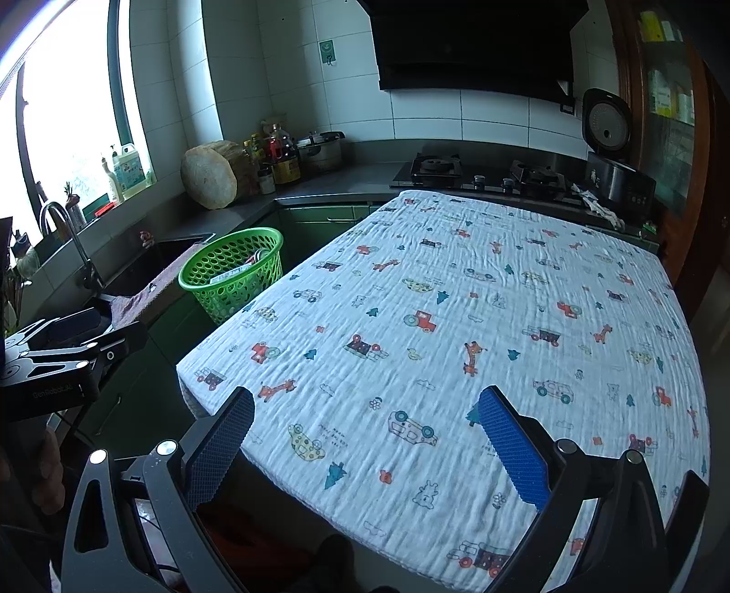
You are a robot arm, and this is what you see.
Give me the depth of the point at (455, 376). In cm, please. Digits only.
30.0

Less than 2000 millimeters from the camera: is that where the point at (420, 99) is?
yep

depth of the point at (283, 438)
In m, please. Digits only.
0.265

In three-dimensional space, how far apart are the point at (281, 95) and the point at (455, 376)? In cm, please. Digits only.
156.4

